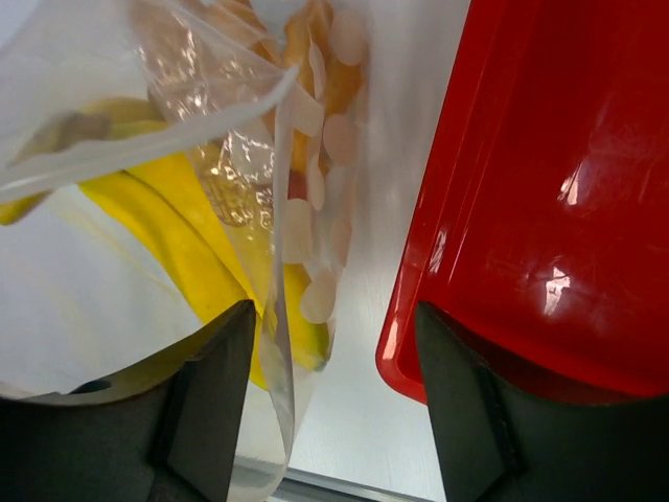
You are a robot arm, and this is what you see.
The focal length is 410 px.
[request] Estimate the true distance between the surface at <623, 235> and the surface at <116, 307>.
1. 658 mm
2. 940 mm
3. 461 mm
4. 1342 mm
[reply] 3
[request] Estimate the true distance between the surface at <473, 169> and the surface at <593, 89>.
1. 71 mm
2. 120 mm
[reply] 1
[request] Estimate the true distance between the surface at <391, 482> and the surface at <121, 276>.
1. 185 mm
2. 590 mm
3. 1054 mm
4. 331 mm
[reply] 4
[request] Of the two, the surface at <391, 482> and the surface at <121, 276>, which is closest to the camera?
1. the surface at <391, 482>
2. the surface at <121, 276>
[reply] 1
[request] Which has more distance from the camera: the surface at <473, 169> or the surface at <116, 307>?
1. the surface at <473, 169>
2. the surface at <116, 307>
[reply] 2
